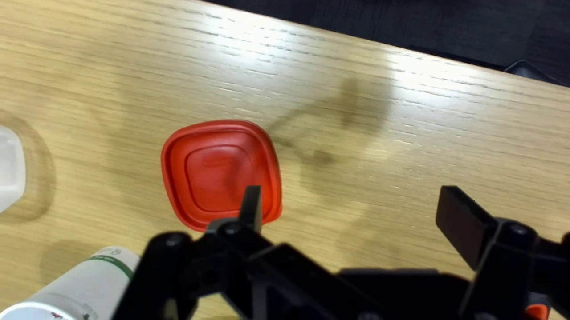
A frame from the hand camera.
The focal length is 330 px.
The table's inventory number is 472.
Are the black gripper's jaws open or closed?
The gripper's jaws are open.
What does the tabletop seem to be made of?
The tabletop seems to be made of wood or a wood-look laminate.
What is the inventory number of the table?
Number 472
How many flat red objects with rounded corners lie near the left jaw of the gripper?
Just one
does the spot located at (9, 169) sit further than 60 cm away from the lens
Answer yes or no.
No.
